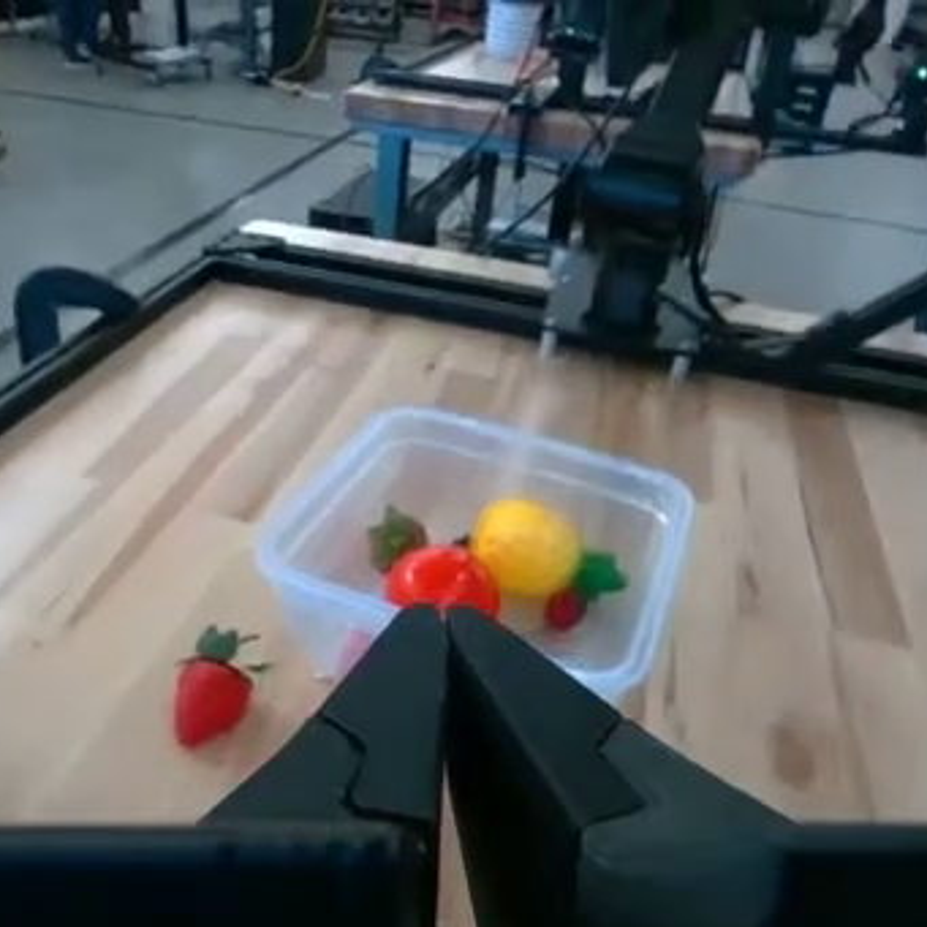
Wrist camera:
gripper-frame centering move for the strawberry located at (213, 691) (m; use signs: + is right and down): [-0.08, 0.14]
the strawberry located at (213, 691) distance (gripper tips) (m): 0.27
